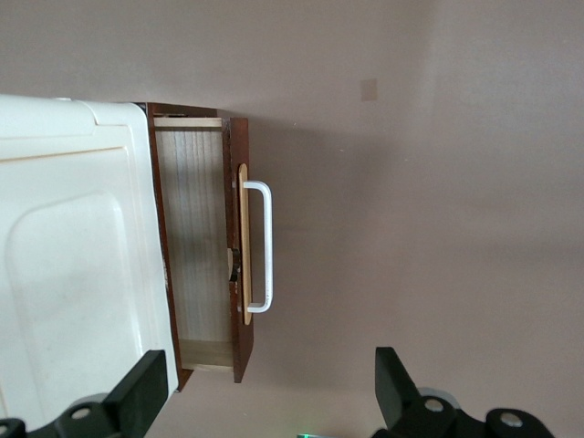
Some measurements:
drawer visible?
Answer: Yes
